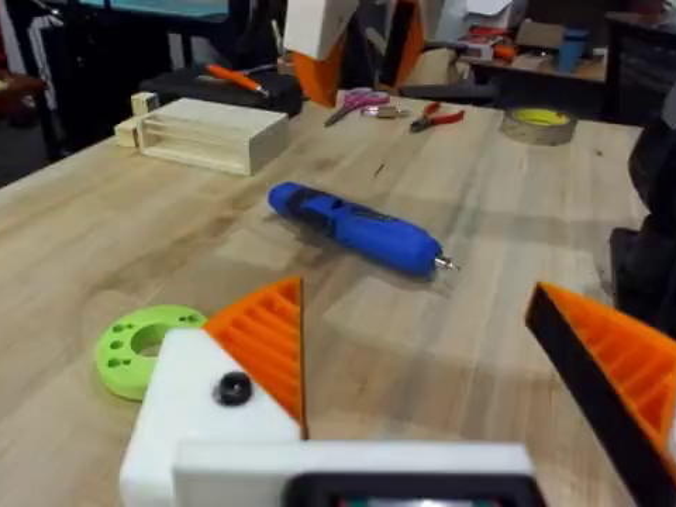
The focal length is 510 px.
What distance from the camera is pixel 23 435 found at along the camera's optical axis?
1.053ft

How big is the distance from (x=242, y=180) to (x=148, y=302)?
260mm

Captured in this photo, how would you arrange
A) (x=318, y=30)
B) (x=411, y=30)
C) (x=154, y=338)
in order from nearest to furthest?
(x=318, y=30) < (x=154, y=338) < (x=411, y=30)

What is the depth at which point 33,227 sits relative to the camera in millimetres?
543

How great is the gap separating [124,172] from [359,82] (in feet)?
3.174

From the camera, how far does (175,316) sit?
39.8 centimetres

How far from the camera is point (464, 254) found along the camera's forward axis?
0.529 meters

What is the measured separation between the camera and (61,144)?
7.855 feet

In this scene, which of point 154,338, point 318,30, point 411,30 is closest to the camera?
point 318,30

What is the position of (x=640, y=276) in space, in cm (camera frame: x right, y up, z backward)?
(26.0, -2.0, -46.6)

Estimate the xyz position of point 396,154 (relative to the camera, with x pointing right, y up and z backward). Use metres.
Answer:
(0.083, 0.142, -0.747)

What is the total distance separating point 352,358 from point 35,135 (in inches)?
132.71

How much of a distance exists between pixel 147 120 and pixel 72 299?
14.11 inches

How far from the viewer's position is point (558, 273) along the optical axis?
1.663 ft

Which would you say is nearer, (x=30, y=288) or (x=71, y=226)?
(x=30, y=288)

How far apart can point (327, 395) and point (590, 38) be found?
85.62 inches

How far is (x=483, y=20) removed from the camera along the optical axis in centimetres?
220.7

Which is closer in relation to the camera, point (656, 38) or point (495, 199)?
point (495, 199)

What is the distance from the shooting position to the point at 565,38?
6.603 ft

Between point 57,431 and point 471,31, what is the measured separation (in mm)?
2288

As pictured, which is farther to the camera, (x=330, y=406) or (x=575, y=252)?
(x=575, y=252)

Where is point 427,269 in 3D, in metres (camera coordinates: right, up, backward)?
(0.080, -0.015, -0.474)

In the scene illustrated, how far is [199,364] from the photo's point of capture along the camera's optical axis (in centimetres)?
13.3
